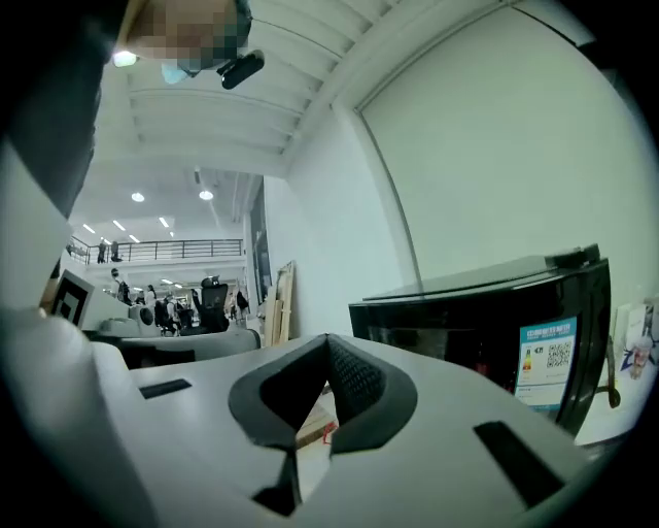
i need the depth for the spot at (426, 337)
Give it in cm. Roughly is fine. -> 19 cm
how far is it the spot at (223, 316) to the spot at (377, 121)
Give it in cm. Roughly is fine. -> 272 cm
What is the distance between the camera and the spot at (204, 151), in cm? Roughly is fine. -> 130 cm
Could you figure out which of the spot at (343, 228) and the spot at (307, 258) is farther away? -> the spot at (307, 258)
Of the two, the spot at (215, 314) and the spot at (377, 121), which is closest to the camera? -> the spot at (377, 121)
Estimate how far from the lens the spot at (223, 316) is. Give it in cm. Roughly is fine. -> 179 cm
